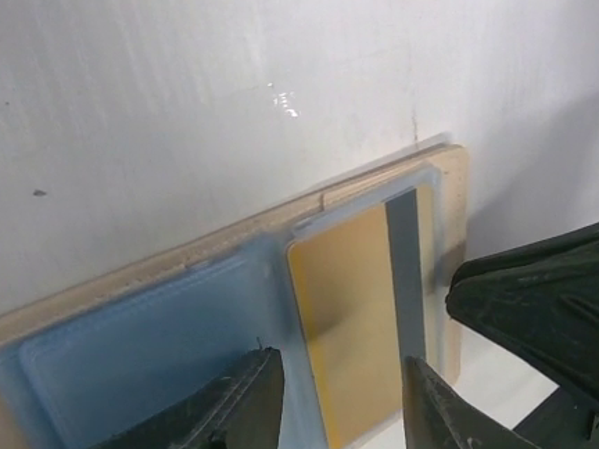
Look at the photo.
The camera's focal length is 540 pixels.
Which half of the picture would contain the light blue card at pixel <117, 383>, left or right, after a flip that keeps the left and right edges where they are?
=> left
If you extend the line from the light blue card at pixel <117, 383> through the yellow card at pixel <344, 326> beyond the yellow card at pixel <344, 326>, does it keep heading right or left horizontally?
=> right
